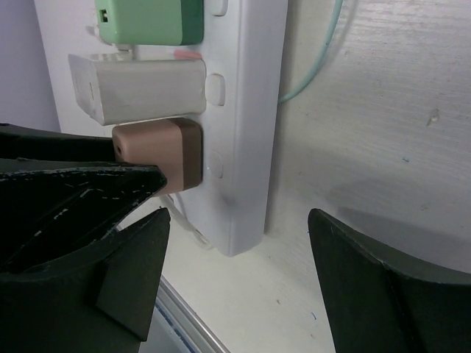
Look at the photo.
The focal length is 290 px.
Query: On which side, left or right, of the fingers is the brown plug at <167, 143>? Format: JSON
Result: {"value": "left"}
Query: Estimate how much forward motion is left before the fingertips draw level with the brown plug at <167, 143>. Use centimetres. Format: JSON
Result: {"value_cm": 3.2}
